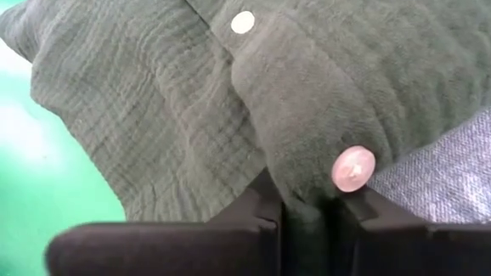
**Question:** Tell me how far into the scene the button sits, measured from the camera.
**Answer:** Maybe 7.2 cm.

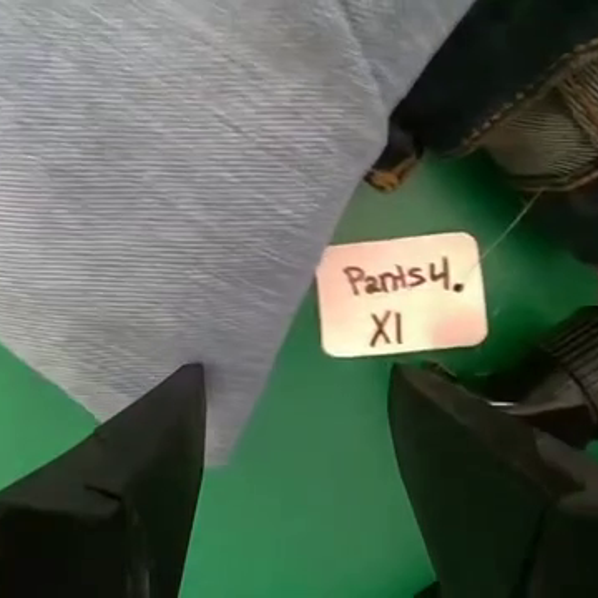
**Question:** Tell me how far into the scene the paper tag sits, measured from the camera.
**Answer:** Maybe 16.4 cm.

